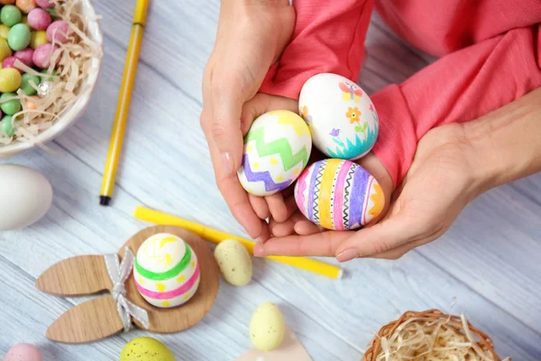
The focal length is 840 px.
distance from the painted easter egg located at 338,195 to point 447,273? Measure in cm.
15.7 centimeters

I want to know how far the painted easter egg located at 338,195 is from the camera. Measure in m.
0.513 meters

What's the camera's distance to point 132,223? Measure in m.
0.609 meters

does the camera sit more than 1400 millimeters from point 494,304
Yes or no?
No

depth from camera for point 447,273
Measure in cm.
62.6 centimeters

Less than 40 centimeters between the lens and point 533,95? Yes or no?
No

